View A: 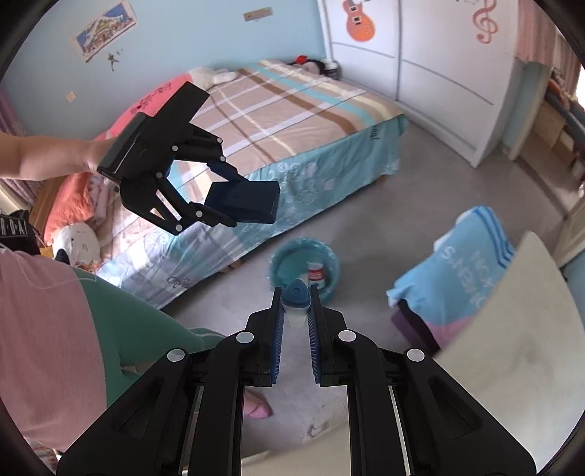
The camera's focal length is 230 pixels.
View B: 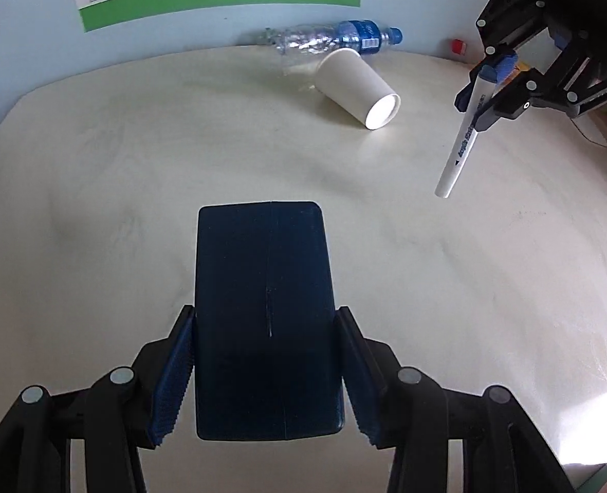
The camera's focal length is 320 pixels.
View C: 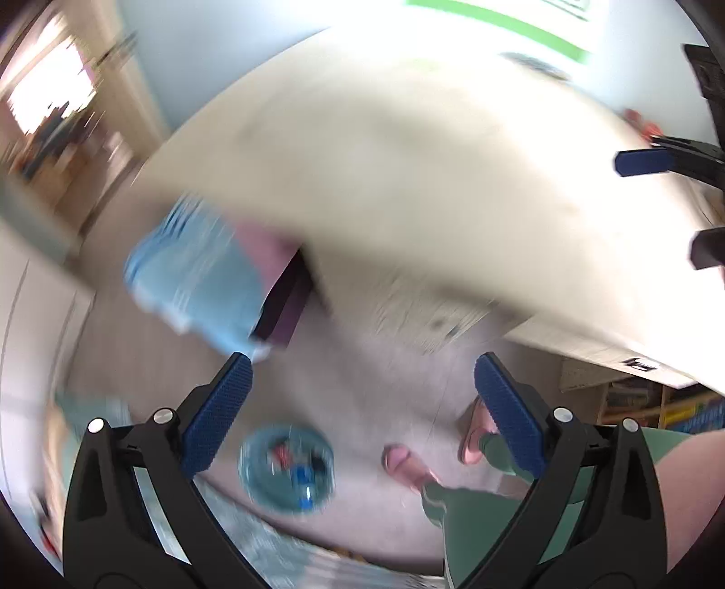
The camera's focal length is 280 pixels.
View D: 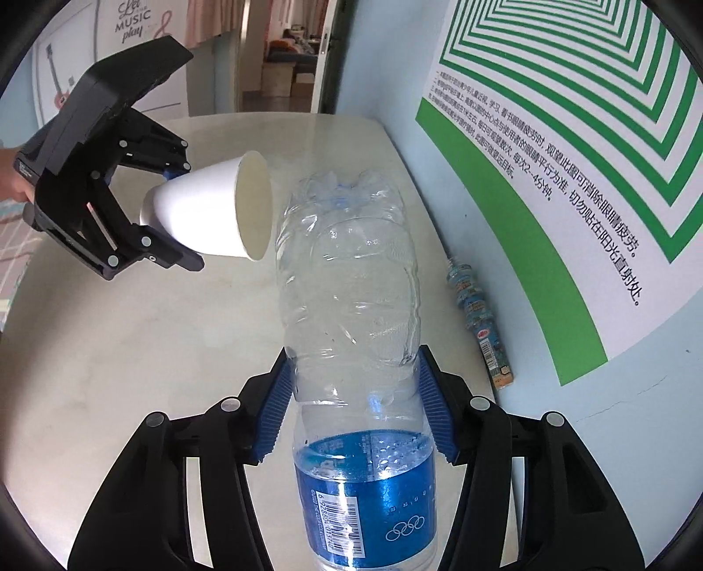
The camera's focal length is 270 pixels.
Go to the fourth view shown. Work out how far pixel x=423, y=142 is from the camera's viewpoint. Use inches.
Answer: About 15.9 inches.
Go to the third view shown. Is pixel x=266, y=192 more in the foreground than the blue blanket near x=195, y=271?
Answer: Yes.
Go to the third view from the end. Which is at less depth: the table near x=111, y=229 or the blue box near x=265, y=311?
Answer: The blue box.
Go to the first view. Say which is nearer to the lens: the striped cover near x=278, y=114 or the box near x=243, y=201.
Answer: The box.
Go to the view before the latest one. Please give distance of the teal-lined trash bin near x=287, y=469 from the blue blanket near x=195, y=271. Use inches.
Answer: About 23.1 inches.
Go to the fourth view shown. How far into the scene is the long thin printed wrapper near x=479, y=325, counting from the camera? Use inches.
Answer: About 9.9 inches.
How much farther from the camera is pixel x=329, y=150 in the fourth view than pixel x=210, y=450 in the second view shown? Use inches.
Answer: 10.9 inches.
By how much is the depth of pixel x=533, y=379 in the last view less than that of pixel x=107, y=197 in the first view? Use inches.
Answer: 32.1 inches.
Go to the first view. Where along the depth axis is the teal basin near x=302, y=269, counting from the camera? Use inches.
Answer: About 36.5 inches.
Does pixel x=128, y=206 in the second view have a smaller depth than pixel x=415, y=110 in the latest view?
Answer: Yes.
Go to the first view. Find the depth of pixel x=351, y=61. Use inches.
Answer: About 60.5 inches.
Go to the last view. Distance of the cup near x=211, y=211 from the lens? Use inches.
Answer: About 5.7 inches.
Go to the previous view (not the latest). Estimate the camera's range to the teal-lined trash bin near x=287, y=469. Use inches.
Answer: About 25.3 inches.
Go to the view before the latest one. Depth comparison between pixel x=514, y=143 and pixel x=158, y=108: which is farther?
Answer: Pixel x=158, y=108.
